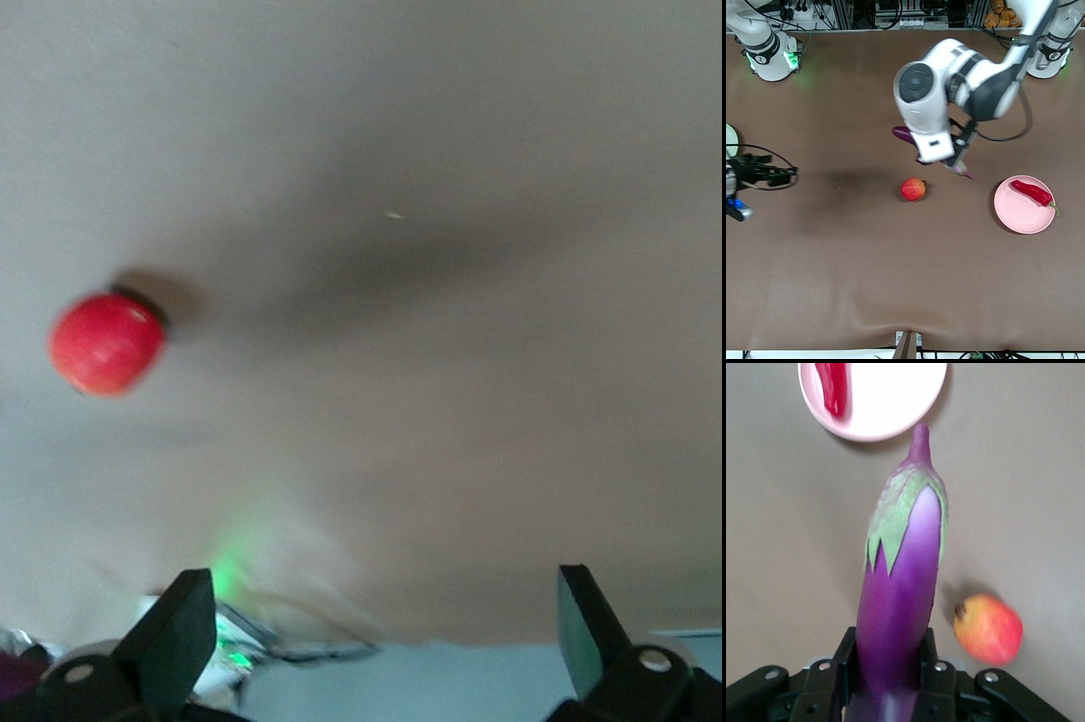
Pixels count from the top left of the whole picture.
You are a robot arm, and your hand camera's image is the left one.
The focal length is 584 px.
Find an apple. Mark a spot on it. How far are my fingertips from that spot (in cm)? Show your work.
Where the fingertips would meet: pixel (386, 575), depth ≈ 16.4 cm
Apple: pixel (105, 343), depth ≈ 41.1 cm
Ahead = object depth − fingertip depth = 41.1 − 16.4 = 24.7 cm
Right of the fingertips ≈ -21.5 cm
Down from the fingertips ≈ -7.4 cm
Straight-line distance = √(ahead² + right² + down²) = √(24.7² + (-21.5)² + (-7.4)²) = 33.6 cm
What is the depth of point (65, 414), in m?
0.59
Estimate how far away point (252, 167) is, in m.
0.36
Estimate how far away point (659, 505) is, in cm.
54.3
